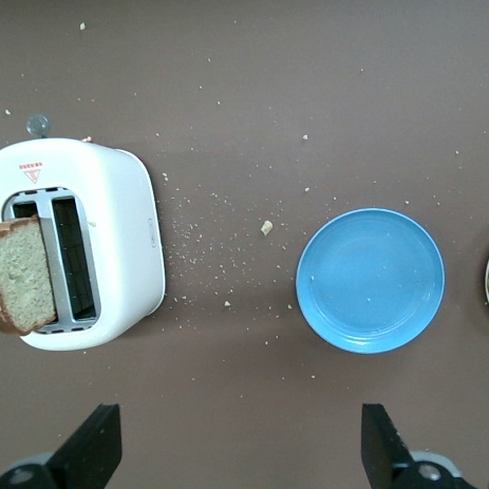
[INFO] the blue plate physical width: 0.20 m
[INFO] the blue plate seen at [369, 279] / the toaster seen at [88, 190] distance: 0.37 m
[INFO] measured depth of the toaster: 0.41 m
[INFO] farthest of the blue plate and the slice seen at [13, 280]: The blue plate
